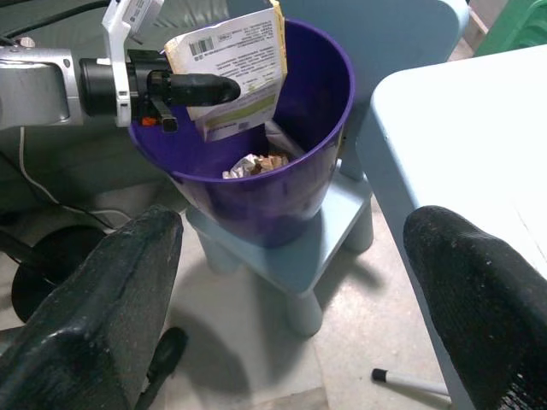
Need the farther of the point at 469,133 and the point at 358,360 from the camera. The point at 358,360
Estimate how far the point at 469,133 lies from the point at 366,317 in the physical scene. 71.5 cm
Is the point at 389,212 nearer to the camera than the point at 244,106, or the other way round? The point at 389,212
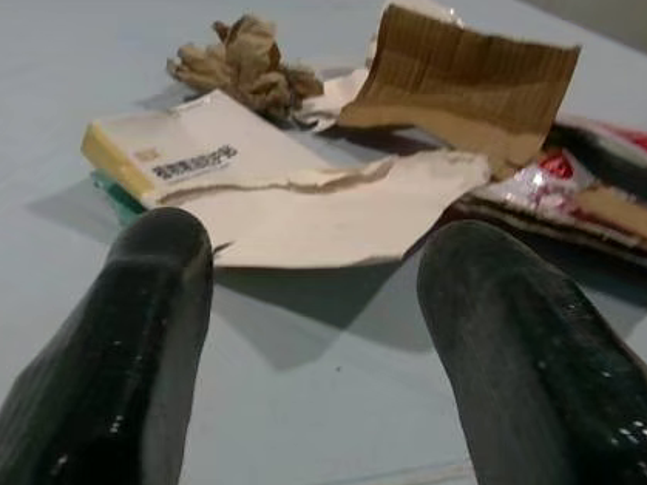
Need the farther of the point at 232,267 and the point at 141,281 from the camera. The point at 232,267
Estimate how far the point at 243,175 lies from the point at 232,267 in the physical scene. 6.4 cm
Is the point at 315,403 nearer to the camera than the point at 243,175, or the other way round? The point at 315,403
